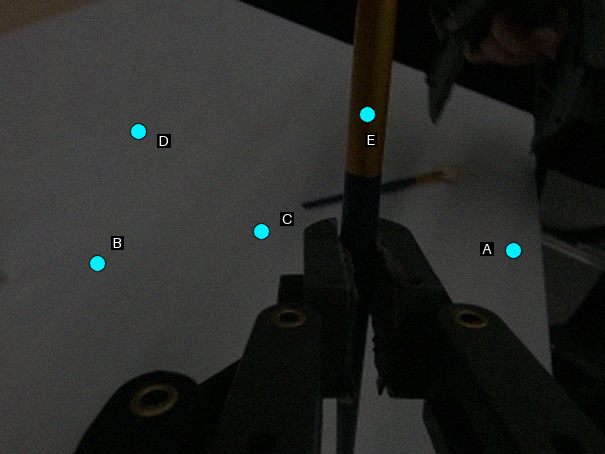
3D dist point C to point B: 0.101 metres
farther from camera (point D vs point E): point D
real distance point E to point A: 0.288 metres
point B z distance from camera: 0.240 metres
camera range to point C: 0.282 metres
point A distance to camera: 0.323 metres
